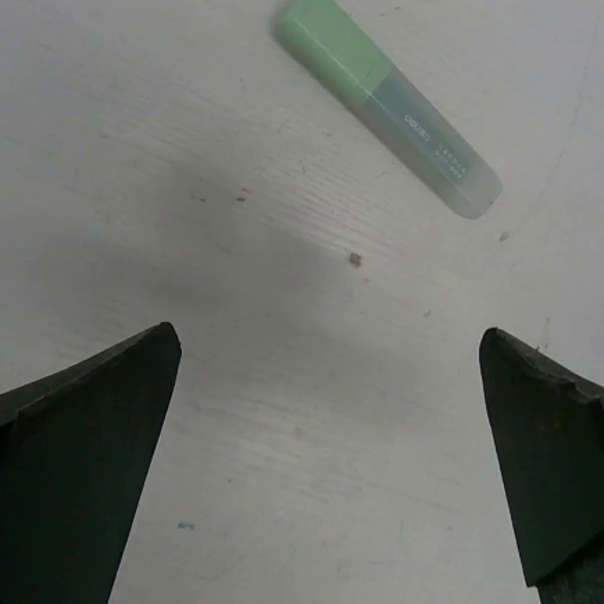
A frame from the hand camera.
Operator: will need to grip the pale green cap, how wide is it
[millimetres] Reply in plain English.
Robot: 25 mm
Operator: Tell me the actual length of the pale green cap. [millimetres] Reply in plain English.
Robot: around 46 mm
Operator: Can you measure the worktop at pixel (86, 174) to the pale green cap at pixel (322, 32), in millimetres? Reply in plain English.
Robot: Estimated: 107 mm.
